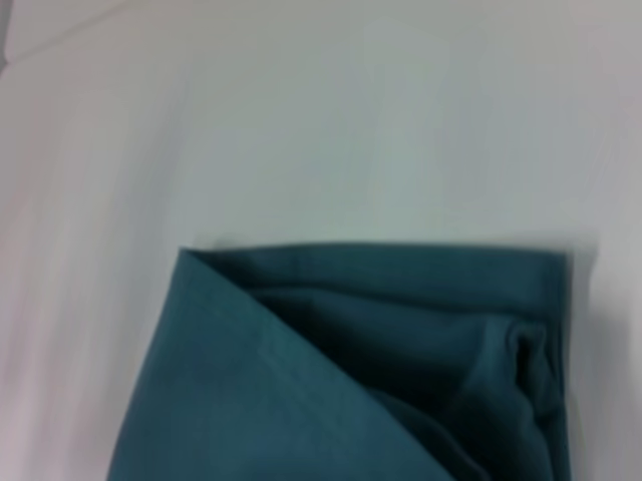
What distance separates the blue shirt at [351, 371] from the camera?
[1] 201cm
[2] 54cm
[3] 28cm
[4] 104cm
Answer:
3
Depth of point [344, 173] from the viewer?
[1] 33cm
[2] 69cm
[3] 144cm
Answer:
1
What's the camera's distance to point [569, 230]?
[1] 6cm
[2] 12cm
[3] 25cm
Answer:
3
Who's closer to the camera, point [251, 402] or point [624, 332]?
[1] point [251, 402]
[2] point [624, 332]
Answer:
2
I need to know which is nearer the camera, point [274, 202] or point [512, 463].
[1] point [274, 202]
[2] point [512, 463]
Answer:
2
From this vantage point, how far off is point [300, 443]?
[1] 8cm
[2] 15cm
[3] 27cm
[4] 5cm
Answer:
3
